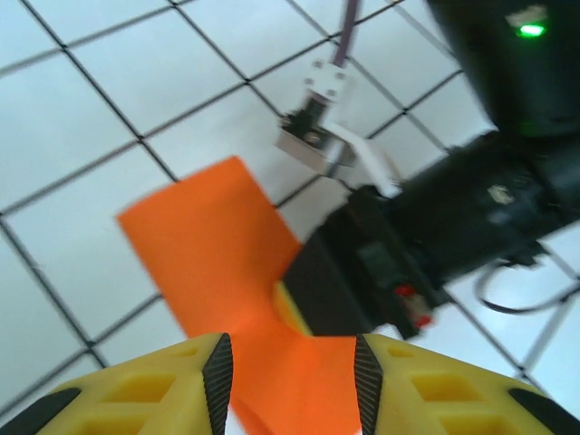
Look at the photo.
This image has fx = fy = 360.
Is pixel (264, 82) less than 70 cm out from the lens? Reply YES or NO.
YES
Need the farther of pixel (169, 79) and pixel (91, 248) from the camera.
pixel (169, 79)
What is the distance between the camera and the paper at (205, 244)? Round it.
24 cm
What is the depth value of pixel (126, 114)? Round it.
26 cm
